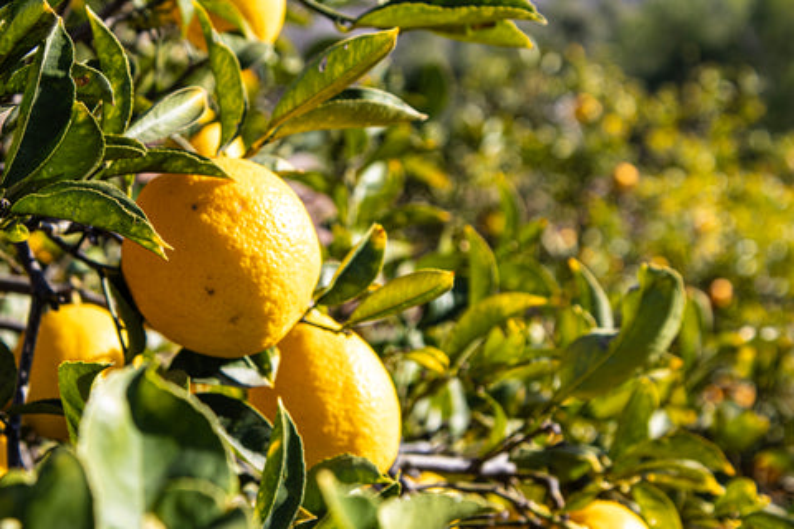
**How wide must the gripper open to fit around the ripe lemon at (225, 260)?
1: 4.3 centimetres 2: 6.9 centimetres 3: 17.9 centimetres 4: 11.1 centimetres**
2

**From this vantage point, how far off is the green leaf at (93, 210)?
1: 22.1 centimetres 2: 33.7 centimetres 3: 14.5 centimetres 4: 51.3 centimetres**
2

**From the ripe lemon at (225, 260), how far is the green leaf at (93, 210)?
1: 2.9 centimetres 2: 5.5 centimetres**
2

